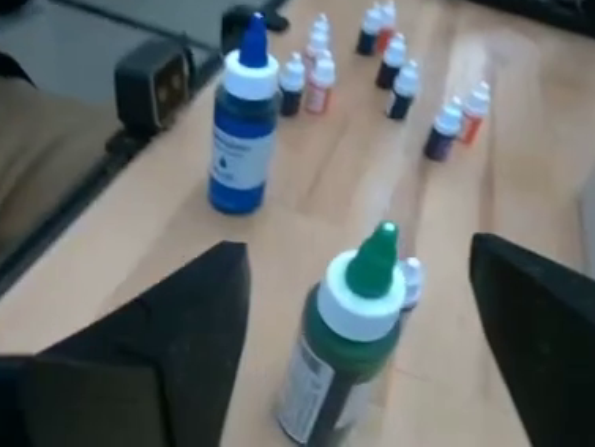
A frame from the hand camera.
Ignore everything else; how wide is the blue-topped bottle?
3.3 cm

